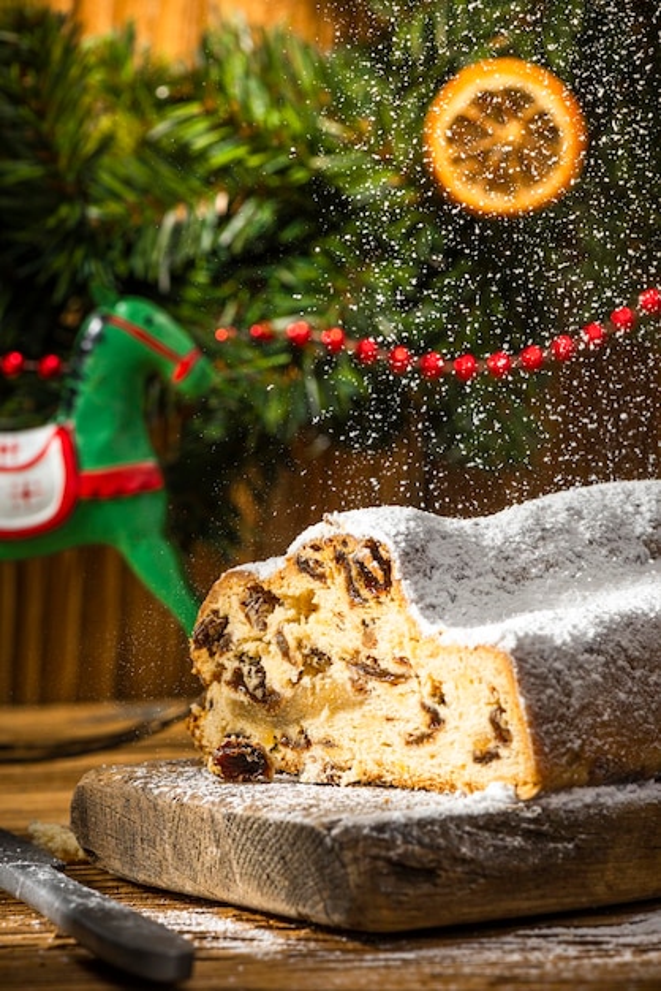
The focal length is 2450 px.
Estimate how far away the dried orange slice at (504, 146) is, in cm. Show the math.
Edges: (423, 137), (586, 137)
Actual size: about 5.7 cm
Size in the image = 586 - 423 = 163 px
Distance = focal length * actual size / size in the image = 2450 * 5.7 / 163 = 85.7 cm
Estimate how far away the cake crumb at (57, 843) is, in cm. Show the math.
Edges: (30, 823), (86, 861)
Actual size: about 2.3 cm
Size in the image = sqrt((86 - 30)^2 + (861 - 823)^2) = 68 px
Distance = focal length * actual size / size in the image = 2450 * 2.3 / 68 = 82.9 cm
